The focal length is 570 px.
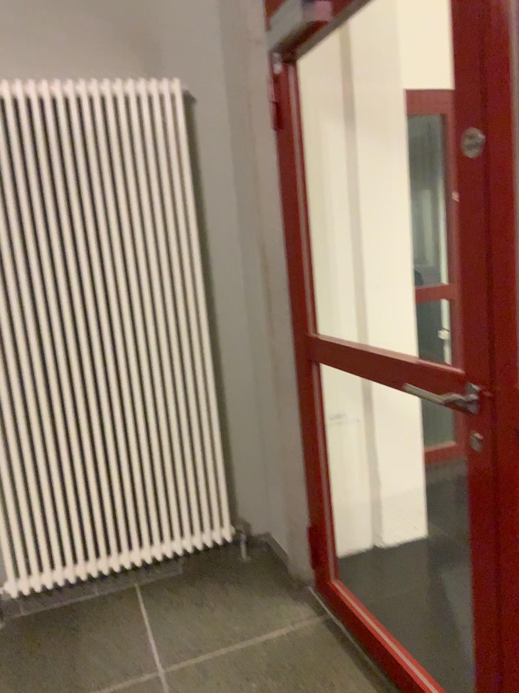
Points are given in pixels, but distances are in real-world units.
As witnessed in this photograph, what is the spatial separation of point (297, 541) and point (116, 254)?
56.9 inches

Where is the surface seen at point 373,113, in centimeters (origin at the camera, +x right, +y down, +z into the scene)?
(48, -94, 240)

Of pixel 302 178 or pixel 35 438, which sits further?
pixel 35 438

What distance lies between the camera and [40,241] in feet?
7.34

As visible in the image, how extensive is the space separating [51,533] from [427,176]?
2.36 metres

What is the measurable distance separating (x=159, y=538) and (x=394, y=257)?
162 centimetres

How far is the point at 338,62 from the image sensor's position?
2314mm

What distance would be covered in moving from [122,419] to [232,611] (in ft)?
2.94

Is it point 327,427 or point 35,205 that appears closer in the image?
point 35,205

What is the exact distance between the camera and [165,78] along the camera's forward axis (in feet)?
7.81

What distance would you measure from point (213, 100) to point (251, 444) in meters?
1.55

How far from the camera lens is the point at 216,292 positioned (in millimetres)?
2598

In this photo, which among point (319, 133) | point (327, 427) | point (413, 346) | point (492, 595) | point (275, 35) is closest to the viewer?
point (492, 595)

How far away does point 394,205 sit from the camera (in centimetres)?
248

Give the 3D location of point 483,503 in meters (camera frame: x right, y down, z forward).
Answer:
(0.52, 0.38, 1.31)

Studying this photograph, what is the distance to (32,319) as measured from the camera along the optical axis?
2271mm

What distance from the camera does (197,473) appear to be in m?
2.53

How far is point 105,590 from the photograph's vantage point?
251cm

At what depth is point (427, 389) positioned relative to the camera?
140cm

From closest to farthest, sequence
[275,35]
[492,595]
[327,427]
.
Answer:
[492,595] → [275,35] → [327,427]

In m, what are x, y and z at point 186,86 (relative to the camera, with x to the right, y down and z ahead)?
(-0.30, -1.07, 2.43)

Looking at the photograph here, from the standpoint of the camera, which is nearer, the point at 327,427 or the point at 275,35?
the point at 275,35

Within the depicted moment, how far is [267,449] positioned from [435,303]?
112 cm
